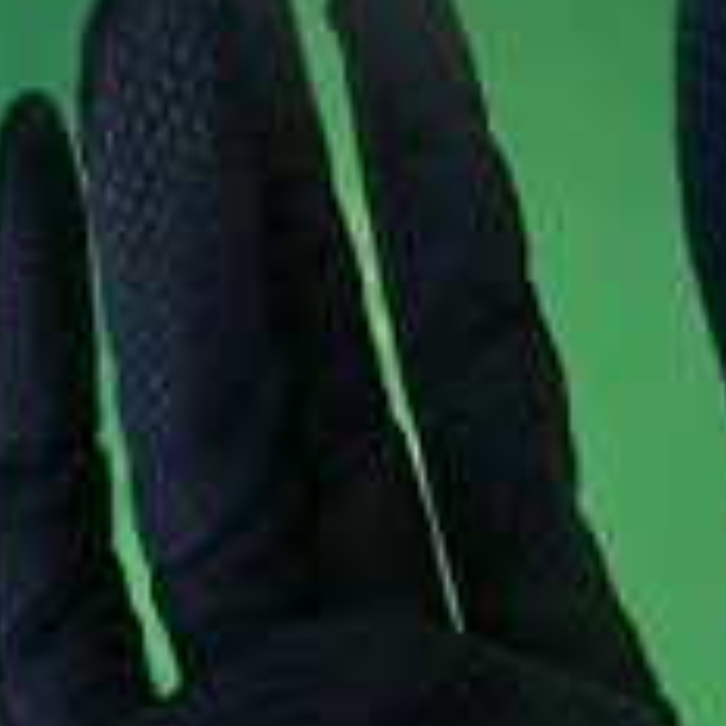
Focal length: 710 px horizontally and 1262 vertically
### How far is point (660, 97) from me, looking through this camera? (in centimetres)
69.2 centimetres.

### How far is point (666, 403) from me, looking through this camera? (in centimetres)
72.0 centimetres.

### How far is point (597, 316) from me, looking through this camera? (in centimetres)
71.8 centimetres.

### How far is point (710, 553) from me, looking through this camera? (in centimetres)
72.9 centimetres.

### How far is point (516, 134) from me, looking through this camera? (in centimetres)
71.0 centimetres.

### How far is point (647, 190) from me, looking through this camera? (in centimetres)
70.0 centimetres.

